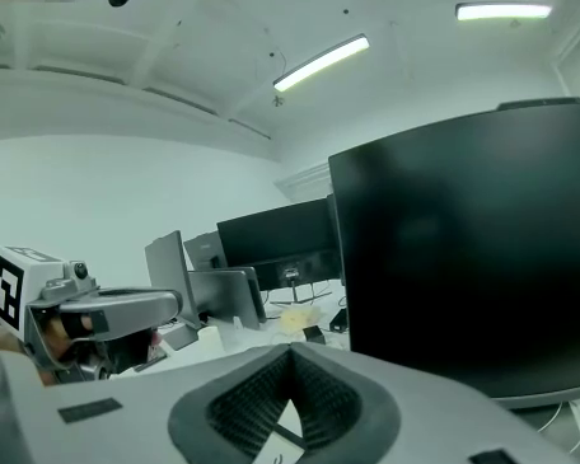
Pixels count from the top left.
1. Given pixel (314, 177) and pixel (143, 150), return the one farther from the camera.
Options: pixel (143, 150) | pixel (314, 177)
pixel (314, 177)
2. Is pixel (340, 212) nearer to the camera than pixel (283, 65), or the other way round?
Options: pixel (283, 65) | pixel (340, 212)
pixel (340, 212)
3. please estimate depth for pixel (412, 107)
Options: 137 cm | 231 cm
231 cm
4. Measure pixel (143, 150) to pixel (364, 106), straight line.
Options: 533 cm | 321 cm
321 cm
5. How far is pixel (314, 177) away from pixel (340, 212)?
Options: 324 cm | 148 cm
324 cm
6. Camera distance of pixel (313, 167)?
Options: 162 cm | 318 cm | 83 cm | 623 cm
318 cm
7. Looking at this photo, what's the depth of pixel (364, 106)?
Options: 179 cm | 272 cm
272 cm
